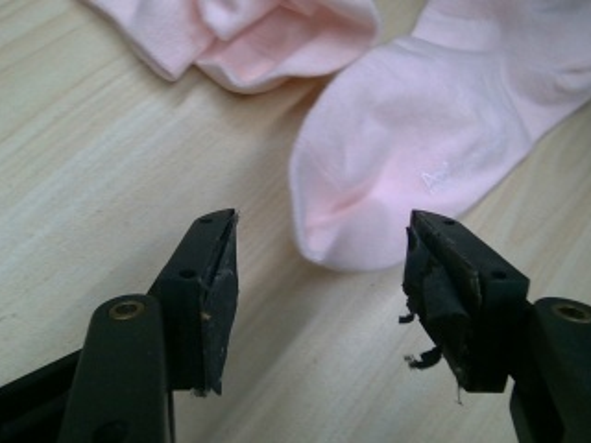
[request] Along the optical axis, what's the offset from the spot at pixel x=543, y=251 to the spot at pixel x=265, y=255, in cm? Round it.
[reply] -3 cm
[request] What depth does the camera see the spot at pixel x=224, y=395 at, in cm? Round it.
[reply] 13 cm
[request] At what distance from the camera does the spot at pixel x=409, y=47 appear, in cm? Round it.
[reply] 17 cm
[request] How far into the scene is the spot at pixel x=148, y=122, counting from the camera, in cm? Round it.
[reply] 15 cm
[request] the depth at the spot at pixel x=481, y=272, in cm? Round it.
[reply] 7 cm
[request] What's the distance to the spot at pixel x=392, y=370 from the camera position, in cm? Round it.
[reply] 14 cm
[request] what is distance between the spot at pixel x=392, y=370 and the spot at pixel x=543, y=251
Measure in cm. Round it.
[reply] 9 cm
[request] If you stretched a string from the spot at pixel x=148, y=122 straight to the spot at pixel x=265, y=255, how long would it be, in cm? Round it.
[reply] 7 cm
